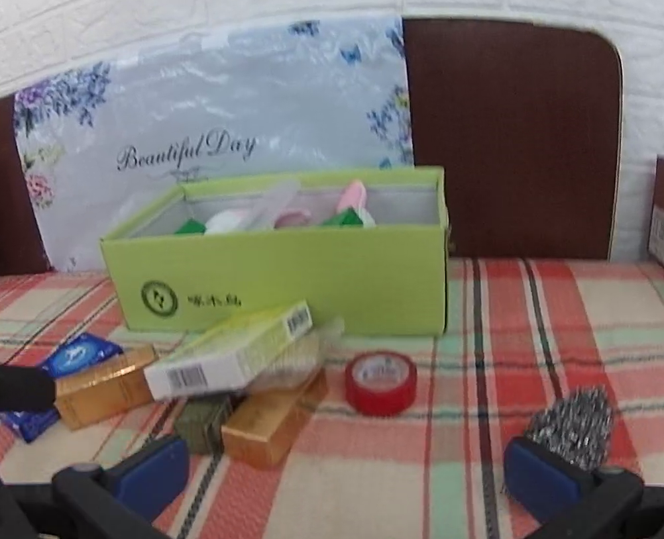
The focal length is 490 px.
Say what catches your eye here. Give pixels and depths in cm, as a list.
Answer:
- scourer (572, 426): 21.4 cm
- tape roll (380, 383): 29.8 cm

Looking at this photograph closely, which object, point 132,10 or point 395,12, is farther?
point 132,10

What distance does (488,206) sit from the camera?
474 mm

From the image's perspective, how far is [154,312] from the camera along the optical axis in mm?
402

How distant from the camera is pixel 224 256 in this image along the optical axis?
36.3 cm

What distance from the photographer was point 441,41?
0.423 m

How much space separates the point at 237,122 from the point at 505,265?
0.990 feet

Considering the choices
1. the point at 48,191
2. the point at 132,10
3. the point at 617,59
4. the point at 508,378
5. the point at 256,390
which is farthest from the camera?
the point at 48,191

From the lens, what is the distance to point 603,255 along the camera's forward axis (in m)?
0.466

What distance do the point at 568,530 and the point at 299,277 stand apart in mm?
305

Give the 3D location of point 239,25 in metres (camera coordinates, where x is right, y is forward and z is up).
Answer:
(-0.097, 0.468, 0.259)

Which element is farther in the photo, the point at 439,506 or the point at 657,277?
the point at 657,277

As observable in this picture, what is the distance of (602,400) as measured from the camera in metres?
0.226

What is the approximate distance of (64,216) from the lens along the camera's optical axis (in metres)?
0.567

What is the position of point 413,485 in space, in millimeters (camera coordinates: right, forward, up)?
(43, 240, -114)

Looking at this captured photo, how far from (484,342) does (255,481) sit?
0.196m

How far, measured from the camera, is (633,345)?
319 millimetres

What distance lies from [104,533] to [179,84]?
1.627 feet
